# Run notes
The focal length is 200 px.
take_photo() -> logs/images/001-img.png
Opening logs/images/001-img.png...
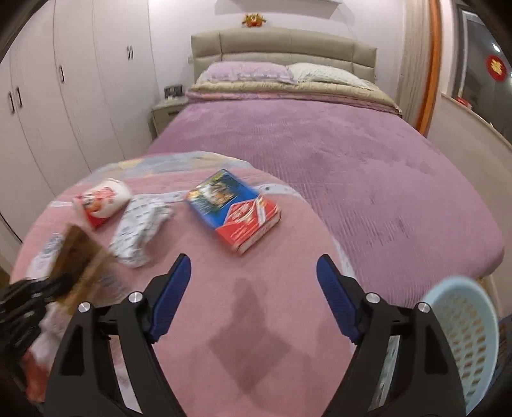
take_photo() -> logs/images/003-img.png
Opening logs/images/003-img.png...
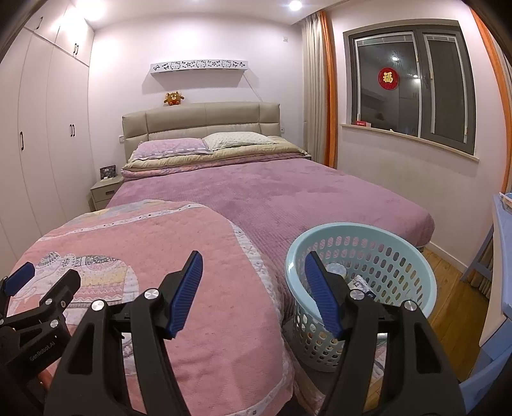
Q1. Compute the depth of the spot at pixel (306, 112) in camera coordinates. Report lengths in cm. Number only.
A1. 245.3

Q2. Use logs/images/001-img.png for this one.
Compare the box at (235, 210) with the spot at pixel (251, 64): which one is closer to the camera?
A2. box at (235, 210)

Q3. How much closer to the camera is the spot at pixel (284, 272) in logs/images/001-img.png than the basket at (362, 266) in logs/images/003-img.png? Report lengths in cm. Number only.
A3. 22.2

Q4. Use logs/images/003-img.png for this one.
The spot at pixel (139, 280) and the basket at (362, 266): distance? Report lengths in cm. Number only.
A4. 43.5

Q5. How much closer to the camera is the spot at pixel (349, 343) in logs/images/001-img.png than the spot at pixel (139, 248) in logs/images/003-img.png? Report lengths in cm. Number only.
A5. 16.6

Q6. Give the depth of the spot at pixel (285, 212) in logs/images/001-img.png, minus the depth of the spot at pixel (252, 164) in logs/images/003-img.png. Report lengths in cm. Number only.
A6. -146.6

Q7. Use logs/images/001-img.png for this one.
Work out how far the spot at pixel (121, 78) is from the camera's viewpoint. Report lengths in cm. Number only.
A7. 112.4

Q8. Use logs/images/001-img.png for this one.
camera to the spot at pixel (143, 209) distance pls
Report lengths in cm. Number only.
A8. 20.9

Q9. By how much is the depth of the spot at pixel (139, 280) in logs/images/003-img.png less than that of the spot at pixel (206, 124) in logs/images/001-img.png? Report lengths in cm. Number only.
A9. 68.4

